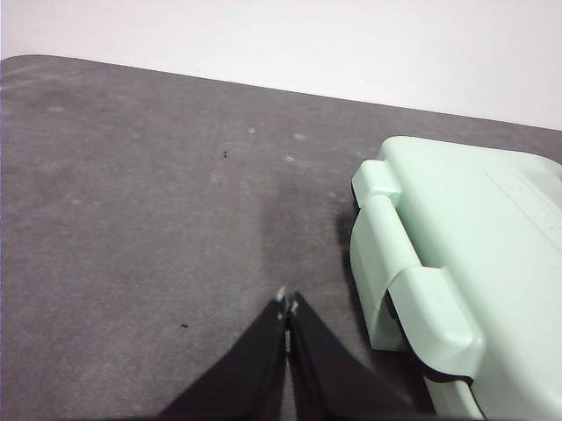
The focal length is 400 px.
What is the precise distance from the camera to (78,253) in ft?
0.935

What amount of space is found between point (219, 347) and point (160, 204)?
0.157 meters

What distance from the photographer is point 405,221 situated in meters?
0.263

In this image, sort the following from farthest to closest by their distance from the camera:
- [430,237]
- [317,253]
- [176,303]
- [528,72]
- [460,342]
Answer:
1. [528,72]
2. [317,253]
3. [176,303]
4. [430,237]
5. [460,342]

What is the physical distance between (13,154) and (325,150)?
1.088 feet

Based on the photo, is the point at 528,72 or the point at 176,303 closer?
the point at 176,303

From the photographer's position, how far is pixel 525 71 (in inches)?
27.05

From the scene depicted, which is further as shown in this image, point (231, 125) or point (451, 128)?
point (451, 128)

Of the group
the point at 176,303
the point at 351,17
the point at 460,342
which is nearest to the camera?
the point at 460,342

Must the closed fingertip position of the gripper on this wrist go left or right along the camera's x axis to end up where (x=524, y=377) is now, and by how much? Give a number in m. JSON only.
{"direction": "right", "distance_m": 0.092}

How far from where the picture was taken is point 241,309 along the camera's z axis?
267 millimetres

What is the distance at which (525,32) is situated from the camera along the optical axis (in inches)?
25.43

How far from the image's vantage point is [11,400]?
0.195 metres

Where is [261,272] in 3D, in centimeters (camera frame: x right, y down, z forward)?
(-2.0, 4.6, 29.9)

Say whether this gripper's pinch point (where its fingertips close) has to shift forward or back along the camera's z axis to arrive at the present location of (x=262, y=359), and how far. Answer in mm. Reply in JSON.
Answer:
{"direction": "back", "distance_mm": 39}

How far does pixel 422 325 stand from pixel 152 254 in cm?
19.8

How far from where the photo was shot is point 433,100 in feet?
2.338

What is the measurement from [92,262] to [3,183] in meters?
0.133

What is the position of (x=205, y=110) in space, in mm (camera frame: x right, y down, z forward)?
(-112, -138, 549)

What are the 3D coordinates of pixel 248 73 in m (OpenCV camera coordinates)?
(-0.064, -0.229, 0.663)

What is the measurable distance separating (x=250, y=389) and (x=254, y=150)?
412mm

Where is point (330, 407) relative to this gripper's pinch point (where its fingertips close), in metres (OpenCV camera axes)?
(0.006, 0.004, -0.055)

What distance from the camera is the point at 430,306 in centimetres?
19.0

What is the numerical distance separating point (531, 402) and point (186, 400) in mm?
143

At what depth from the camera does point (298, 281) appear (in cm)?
29.8

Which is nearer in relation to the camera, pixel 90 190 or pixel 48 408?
pixel 48 408

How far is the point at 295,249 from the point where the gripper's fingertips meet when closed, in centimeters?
20.6
